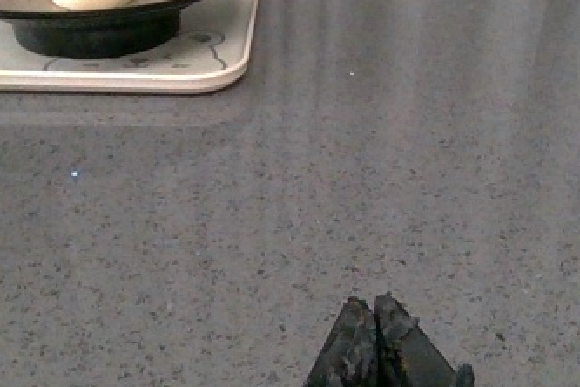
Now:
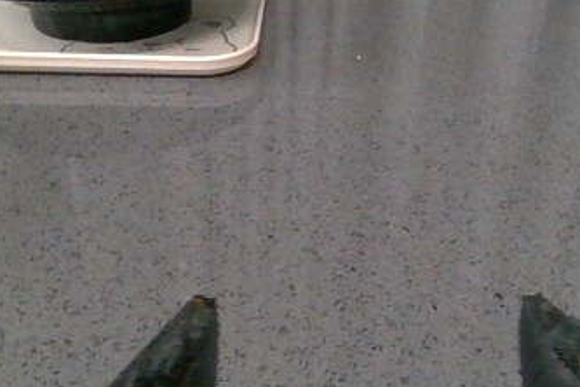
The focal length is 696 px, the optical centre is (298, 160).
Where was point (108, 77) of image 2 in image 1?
[93, 96]
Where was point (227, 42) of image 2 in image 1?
[216, 58]
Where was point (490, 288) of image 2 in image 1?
[491, 328]
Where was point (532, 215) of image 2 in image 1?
[533, 245]
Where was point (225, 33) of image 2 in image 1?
[214, 49]
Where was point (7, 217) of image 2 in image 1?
out of view
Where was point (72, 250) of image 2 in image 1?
[50, 287]
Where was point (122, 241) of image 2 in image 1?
[104, 277]
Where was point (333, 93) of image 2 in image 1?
[326, 112]
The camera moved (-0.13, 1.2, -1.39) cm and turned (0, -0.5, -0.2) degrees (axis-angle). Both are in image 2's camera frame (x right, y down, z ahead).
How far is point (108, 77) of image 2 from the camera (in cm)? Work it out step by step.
In image 1: (93, 96)
Lens distortion: small
Without the rotation = (93, 96) rotated by (0, 0.5, 0.2) degrees = (100, 95)
Disparity in y = 95 − 77 = 18 px
Pixels from centre = 95 − 160 = -65 px
Depth = (focal length × move down − pixels from centre × move ahead) ÷ disparity = (696 × 1.2 − (-65) × (-1.39)) ÷ 18 = (835.2 − 90.35) ÷ 18 = 744.85 ÷ 18 = 41.4 cm
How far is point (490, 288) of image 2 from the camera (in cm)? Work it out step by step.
In image 1: (491, 328)
Lens distortion: small
Without the rotation = (491, 328) rotated by (0, 0.5, 0.2) degrees = (497, 329)
Disparity in y = 329 − 288 = 41 px
Pixels from centre = 329 − 160 = 169 px
Depth = (focal length × move down − pixels from centre × move ahead) ÷ disparity = (696 × 1.2 − 169 × (-1.39)) ÷ 41 = (835.2 − (-234.91)) ÷ 41 = 1070.11 ÷ 41 = 26.1 cm
